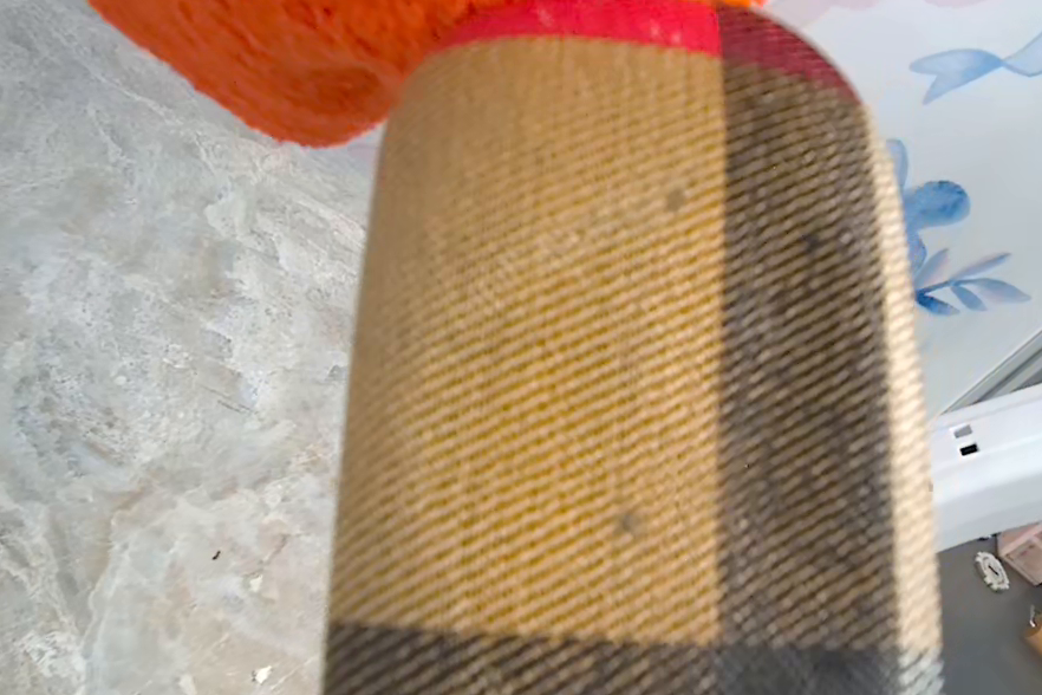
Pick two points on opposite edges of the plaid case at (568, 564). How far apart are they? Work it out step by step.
True size ≈ 5.3 cm
Endpoints: (334, 564), (933, 564)
Apparent size = 933 - 334 = 599 px
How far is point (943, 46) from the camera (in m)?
0.554
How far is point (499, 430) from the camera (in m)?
0.068
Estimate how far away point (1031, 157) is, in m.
0.604
